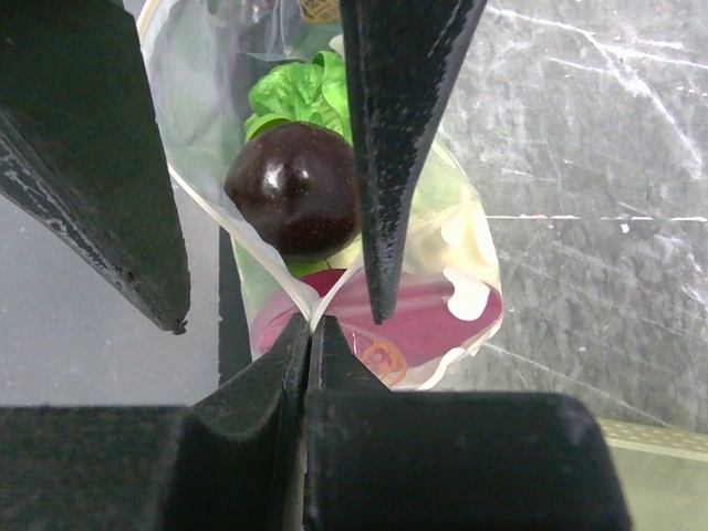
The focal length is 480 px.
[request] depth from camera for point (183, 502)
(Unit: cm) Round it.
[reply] 3 centimeters
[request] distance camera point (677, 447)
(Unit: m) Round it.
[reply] 0.35 meters
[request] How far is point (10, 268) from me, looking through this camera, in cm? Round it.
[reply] 52 centimeters
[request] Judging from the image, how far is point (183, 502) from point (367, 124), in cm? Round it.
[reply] 5 centimeters
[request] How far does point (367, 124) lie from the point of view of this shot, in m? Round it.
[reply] 0.07 meters
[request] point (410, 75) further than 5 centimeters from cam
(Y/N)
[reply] Y
